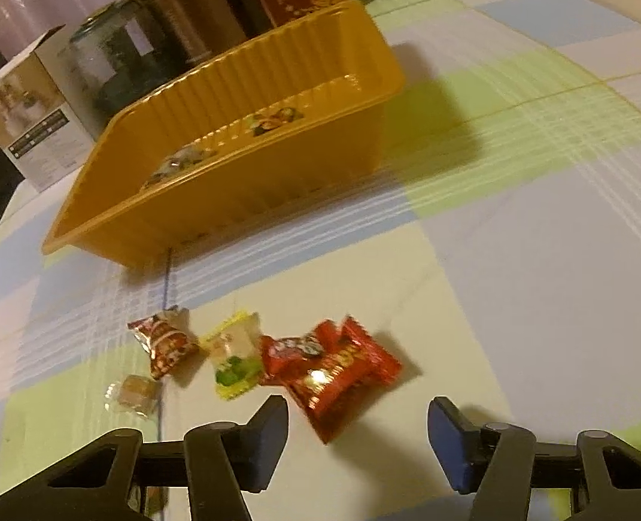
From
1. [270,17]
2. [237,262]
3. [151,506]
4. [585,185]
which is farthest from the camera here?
[270,17]

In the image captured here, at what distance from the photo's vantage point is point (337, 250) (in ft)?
0.825

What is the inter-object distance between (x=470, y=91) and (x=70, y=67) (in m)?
0.509

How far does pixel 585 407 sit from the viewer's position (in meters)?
0.144

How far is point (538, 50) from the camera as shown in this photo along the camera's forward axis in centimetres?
31.8

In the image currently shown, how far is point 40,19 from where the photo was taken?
112.1 cm

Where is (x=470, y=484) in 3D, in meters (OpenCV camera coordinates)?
(0.033, 0.051, 0.088)

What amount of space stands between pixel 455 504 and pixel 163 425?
15.8 centimetres

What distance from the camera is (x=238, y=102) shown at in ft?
1.342

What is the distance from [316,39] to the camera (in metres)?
0.374

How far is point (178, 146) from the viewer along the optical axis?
1.420 feet

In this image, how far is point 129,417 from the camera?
0.236m

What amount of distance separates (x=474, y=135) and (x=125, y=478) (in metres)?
0.273

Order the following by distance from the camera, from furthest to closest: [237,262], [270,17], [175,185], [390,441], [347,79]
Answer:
[270,17]
[347,79]
[237,262]
[175,185]
[390,441]

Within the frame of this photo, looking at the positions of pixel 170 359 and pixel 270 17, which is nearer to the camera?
pixel 170 359

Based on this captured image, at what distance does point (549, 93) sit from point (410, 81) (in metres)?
0.118

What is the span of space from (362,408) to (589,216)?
0.148 meters

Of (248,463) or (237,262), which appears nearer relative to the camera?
(248,463)

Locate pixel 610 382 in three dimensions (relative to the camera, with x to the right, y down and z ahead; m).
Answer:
(0.114, 0.047, 0.145)

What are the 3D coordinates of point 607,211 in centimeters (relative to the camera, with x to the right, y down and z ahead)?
(14.7, -2.8, 19.6)

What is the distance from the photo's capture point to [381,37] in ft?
0.907

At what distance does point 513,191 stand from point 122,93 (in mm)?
507

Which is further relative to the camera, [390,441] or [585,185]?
[585,185]
